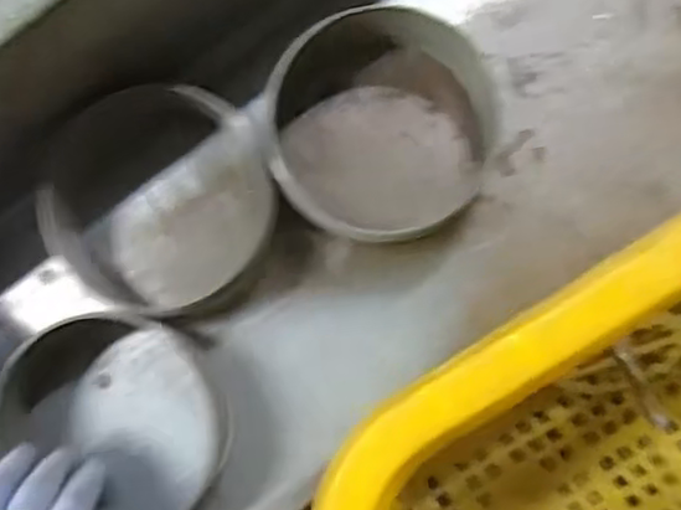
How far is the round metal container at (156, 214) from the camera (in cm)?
53.3
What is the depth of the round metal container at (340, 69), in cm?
51.2
